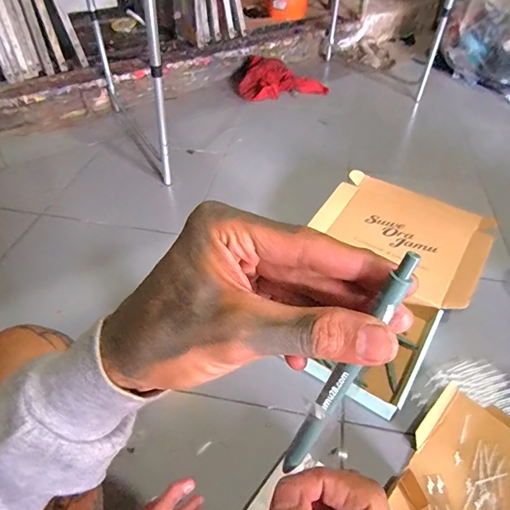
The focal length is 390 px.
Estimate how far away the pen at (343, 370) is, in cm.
18.5
